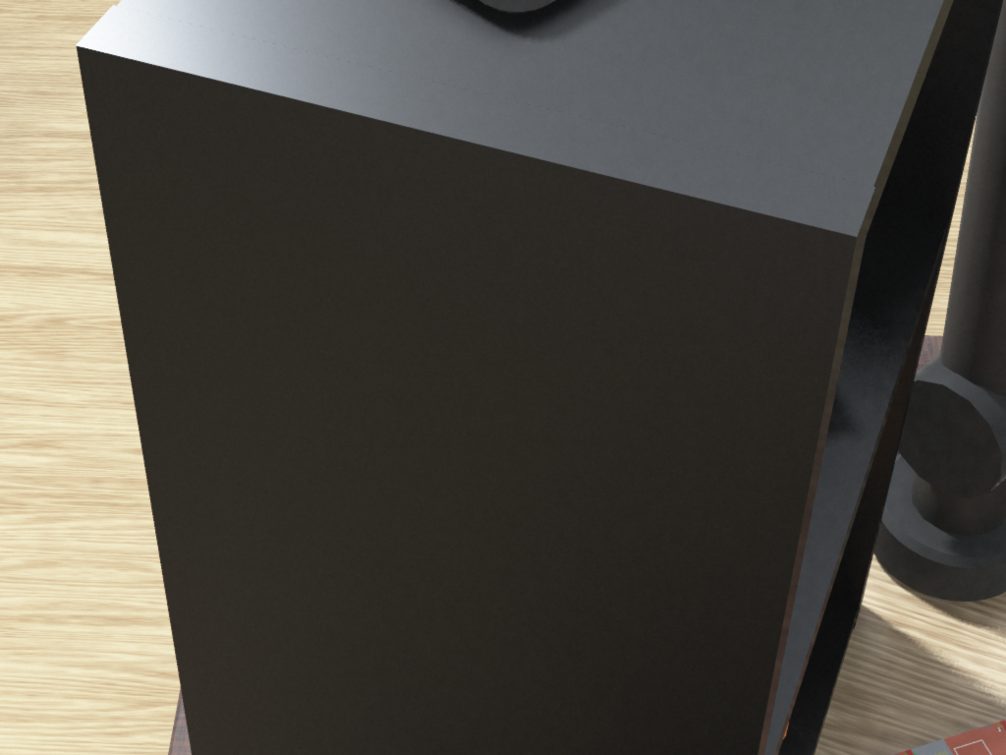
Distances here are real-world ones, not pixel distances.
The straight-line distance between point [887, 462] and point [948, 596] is 5 in.
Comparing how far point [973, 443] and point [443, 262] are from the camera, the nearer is point [443, 262].
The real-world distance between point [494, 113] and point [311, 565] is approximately 7 in.
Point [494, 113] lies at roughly 17 in from the camera.
